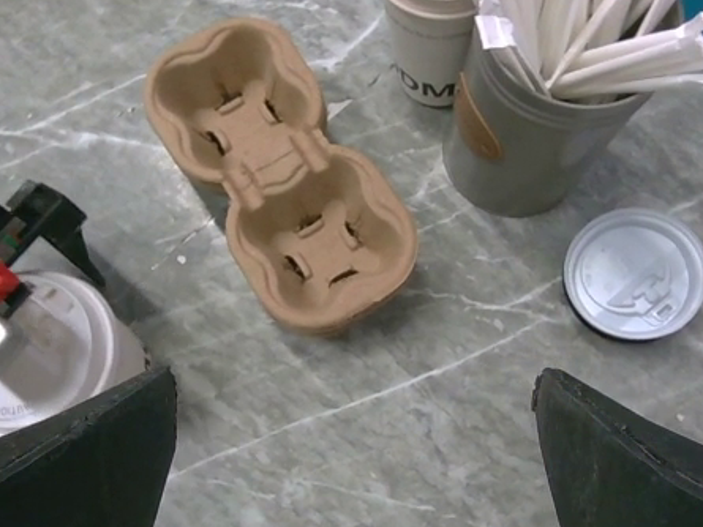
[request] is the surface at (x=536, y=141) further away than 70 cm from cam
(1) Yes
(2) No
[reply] (2) No
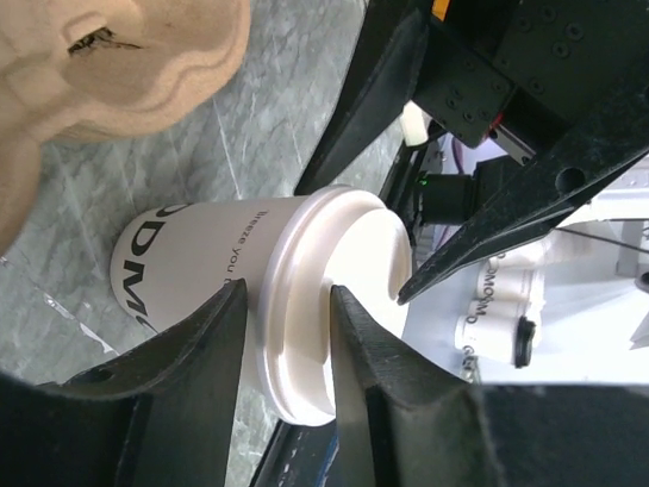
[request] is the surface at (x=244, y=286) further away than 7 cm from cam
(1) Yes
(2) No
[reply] (1) Yes
